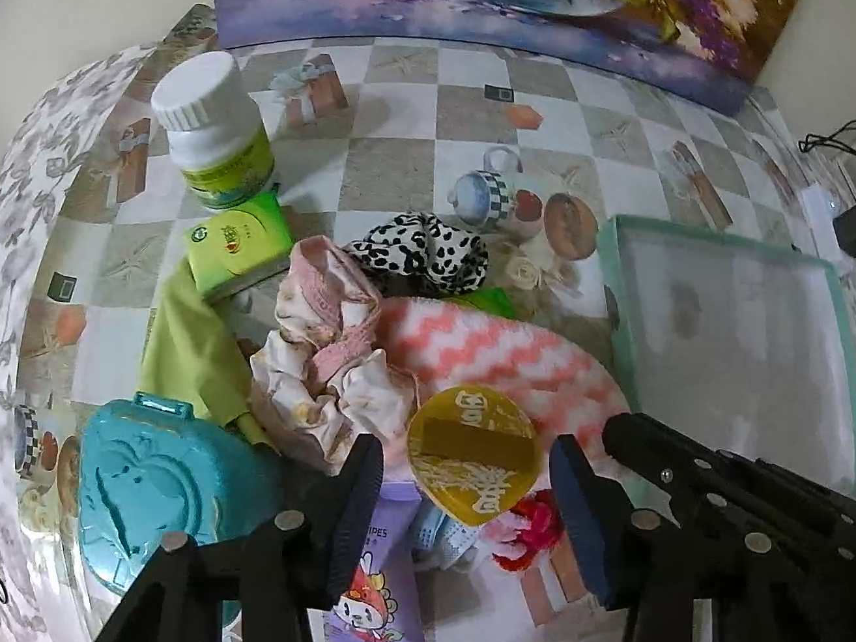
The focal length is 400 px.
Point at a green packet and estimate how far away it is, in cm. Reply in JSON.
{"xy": [237, 243], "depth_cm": 19.6}
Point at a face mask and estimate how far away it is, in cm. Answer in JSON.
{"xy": [439, 536], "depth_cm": 17.5}
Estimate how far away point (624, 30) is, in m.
0.284
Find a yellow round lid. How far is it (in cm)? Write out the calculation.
Location: (475, 455)
Opposite edges: (424, 402), (521, 499)
Size in pixels = sqrt((521 - 424)^2 + (499 - 402)^2) = 137 px
Actual size: about 5.0 cm
Distance = focal length * actual size / size in pixels = 400 * 5.0 / 137 = 14.6 cm
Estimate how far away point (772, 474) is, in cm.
12.0
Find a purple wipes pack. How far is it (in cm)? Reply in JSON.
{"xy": [380, 605], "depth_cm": 14.5}
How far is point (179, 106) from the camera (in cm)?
13.1
